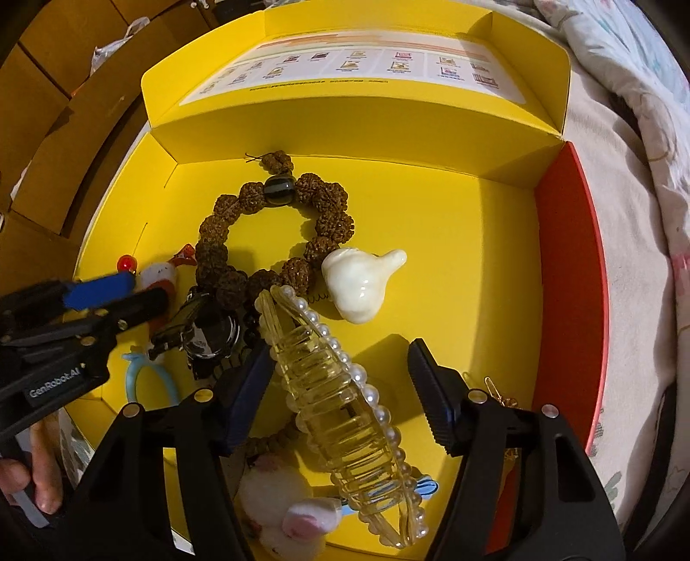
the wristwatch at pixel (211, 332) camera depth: 13cm
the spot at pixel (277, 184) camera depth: 15cm
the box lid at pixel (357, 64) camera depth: 15cm
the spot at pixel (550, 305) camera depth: 11cm
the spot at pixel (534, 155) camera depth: 12cm
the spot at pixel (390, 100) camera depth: 12cm
